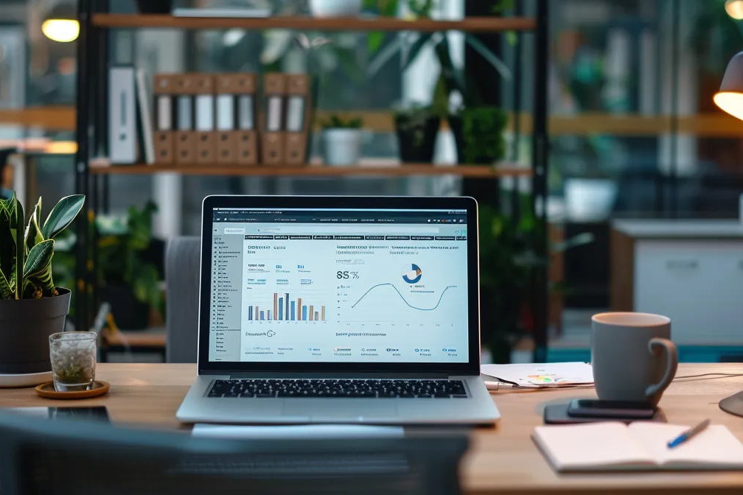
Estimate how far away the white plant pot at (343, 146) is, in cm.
380.5
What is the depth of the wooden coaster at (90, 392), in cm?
159.8
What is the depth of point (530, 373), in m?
1.755
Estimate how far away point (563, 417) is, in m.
1.455
